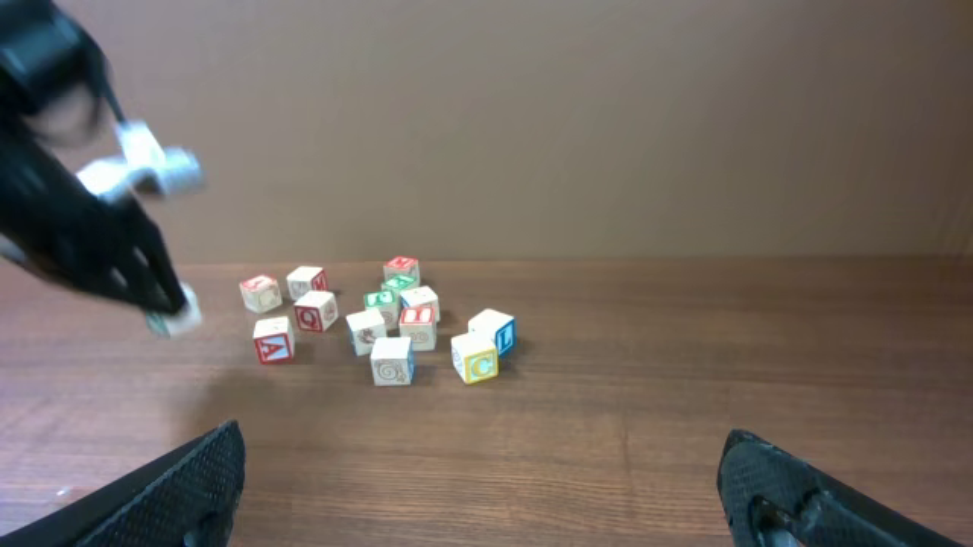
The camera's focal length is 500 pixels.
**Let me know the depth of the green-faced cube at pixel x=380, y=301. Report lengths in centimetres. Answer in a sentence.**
The estimated depth of the green-faced cube at pixel x=380, y=301 from the camera is 48.4 cm.

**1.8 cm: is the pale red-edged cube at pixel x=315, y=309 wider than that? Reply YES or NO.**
YES

